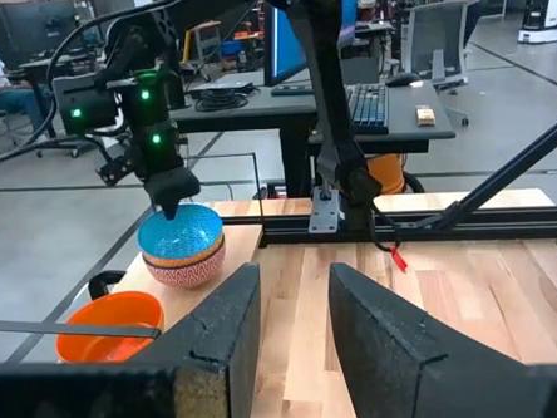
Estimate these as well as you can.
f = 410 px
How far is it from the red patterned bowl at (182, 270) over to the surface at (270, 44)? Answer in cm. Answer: 56.0 cm
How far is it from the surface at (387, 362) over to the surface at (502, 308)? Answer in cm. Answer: 56.1 cm
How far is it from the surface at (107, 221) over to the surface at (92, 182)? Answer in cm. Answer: 89.0 cm
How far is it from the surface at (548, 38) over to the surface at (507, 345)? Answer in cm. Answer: 674.7 cm
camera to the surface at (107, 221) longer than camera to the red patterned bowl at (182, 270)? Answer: Yes
